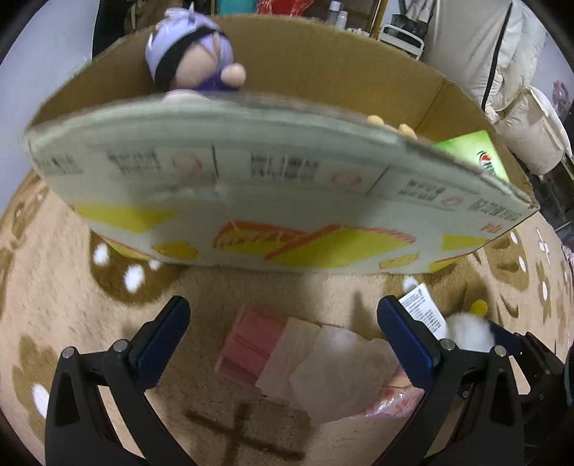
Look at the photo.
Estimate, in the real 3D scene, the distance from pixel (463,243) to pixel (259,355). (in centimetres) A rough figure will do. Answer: 13 centimetres
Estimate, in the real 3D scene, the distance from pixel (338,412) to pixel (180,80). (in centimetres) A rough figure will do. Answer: 20 centimetres
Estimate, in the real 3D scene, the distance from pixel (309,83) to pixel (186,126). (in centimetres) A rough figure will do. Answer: 16 centimetres
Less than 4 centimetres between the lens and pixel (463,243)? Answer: nope
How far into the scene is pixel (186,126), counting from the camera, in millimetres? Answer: 38 millimetres
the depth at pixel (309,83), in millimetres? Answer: 150 millimetres
